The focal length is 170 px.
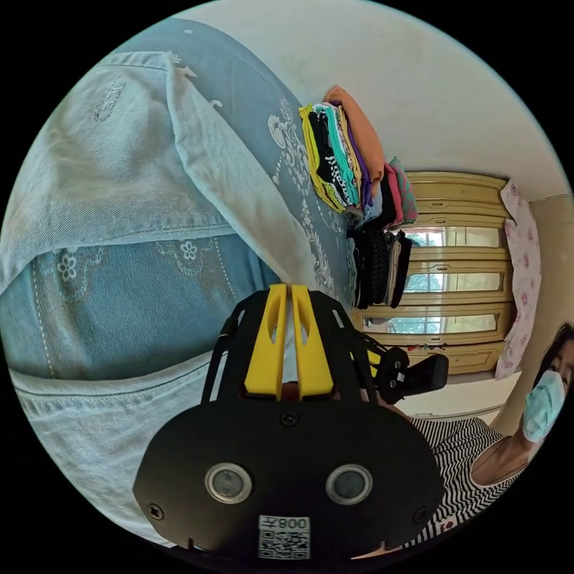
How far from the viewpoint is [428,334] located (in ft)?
4.881

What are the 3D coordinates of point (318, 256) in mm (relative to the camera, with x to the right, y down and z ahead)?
(101, -129, 596)

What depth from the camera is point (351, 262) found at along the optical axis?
111.4cm

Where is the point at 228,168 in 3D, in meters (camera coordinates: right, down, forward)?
(-0.104, -0.208, 0.226)

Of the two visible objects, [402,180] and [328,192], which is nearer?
[328,192]

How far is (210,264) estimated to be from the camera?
21.8cm

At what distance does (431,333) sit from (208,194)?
2.232m

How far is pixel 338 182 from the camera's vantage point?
1.887ft

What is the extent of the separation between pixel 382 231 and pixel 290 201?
2.913 ft

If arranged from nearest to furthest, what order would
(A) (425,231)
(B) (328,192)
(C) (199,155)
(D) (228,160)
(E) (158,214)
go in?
(E) (158,214)
(C) (199,155)
(D) (228,160)
(B) (328,192)
(A) (425,231)

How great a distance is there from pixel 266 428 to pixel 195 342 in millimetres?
192

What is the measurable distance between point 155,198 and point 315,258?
20.00 inches

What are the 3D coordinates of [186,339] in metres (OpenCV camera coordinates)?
(-0.132, 0.060, 0.184)

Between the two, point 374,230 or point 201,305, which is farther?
point 374,230

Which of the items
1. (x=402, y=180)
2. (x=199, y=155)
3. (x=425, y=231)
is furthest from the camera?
(x=425, y=231)

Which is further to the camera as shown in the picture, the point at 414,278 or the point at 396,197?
the point at 414,278

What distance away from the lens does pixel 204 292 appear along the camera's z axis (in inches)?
8.28

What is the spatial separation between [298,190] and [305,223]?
0.108 metres

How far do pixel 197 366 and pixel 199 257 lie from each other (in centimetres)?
14.2

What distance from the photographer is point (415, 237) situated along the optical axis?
4.788 feet

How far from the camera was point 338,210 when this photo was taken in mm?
887

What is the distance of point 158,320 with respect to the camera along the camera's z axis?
0.506 feet

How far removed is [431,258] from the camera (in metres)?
1.360
